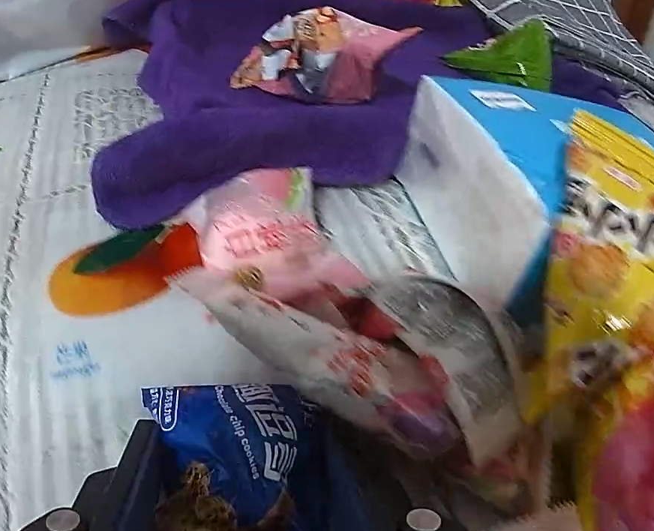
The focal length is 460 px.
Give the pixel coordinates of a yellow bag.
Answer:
(631, 261)

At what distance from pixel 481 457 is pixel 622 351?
0.156 ft

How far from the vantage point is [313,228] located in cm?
15.1

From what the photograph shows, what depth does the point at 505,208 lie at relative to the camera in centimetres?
14.5

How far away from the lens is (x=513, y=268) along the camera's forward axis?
0.144m

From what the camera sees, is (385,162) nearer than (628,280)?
No

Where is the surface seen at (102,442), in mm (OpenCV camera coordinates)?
(-61, 48, 109)

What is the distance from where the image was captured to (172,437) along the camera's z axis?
9.9cm

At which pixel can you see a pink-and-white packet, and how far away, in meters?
[286,261], 0.142 meters

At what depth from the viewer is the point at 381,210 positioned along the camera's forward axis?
19.6 centimetres

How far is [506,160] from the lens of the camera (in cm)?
14.0

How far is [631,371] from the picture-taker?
104mm

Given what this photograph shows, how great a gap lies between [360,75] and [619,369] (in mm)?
191

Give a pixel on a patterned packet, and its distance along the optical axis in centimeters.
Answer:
(316, 50), 21.3 centimeters

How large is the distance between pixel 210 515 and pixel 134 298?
0.258ft

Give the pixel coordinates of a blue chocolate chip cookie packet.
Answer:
[241,456]

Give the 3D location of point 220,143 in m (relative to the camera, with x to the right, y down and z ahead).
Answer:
(-0.038, -0.046, 0.164)

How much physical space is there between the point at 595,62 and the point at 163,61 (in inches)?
15.77

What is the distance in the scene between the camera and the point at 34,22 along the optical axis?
9.27 inches

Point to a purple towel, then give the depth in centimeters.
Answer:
(235,133), 16.5 centimeters

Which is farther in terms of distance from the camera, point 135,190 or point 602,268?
point 135,190
